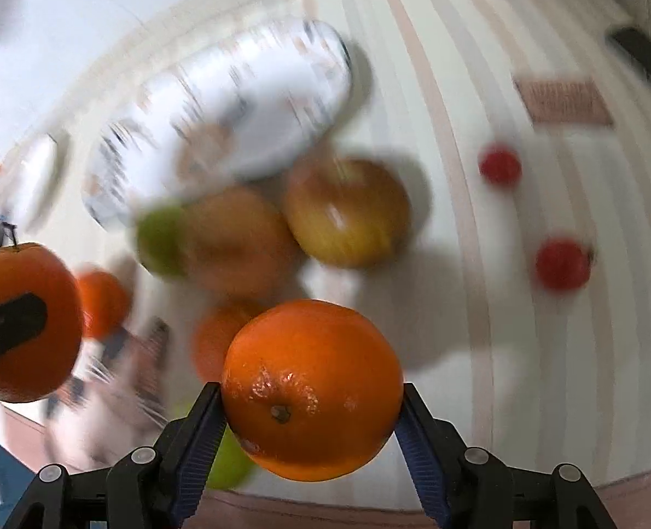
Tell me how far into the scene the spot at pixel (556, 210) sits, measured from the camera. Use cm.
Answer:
I'd estimate 16.7 cm.
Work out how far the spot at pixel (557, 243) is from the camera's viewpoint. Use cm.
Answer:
About 14.8 cm.
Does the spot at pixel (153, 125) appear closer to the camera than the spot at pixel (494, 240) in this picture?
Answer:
nope
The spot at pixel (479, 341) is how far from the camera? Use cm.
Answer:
It's about 16.8 cm away.
